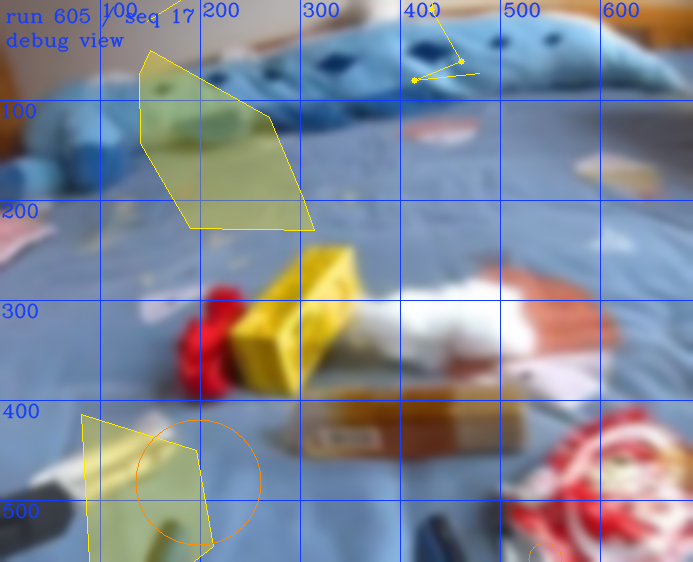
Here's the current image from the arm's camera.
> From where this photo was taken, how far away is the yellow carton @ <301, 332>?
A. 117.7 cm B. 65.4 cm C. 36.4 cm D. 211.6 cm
C
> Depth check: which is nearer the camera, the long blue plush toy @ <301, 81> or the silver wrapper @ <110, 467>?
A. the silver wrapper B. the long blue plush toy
A
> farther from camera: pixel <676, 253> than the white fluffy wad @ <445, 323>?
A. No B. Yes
B
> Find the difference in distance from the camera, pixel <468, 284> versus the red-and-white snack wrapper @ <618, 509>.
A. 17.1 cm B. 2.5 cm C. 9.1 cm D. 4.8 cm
A
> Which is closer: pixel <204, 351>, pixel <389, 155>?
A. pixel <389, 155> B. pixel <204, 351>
B
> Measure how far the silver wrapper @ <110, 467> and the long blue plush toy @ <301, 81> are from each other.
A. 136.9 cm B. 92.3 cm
B
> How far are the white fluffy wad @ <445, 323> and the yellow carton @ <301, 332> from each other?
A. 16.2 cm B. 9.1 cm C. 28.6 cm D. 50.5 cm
B
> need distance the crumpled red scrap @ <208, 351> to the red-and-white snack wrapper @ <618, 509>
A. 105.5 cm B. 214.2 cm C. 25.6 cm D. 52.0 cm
C
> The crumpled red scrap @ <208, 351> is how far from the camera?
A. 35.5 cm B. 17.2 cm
A
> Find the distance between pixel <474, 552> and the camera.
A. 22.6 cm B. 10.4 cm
A
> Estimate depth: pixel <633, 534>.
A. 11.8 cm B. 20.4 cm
B
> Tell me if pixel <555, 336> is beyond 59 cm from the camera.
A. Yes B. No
B
